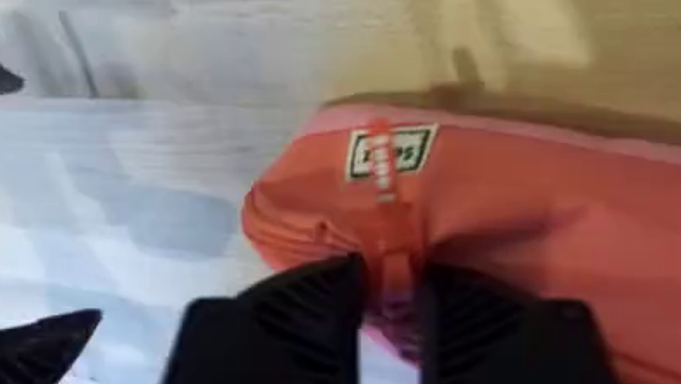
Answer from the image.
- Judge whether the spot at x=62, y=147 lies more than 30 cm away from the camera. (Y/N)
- Y
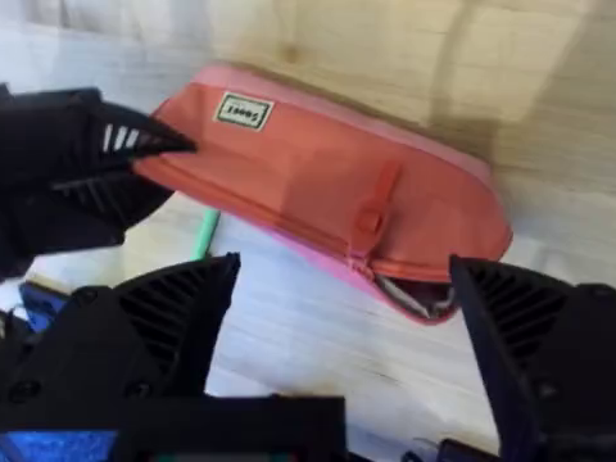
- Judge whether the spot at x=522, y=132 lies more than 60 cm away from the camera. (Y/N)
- N
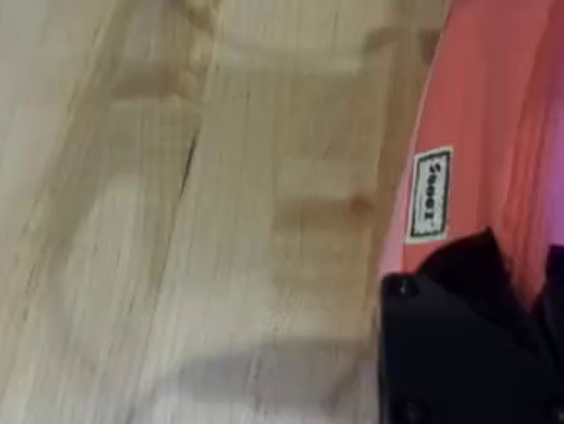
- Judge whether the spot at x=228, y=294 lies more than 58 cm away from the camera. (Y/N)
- N
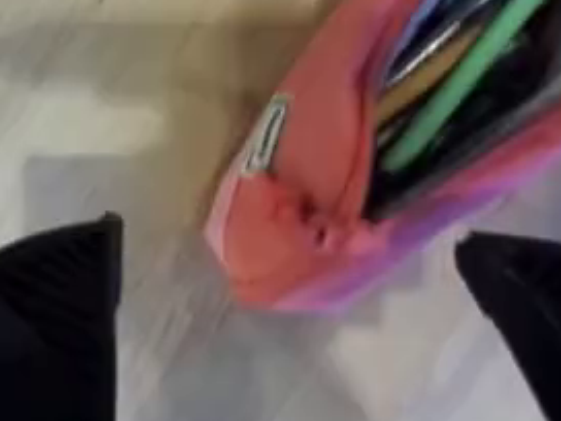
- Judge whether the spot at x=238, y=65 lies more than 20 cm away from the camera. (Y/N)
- Y
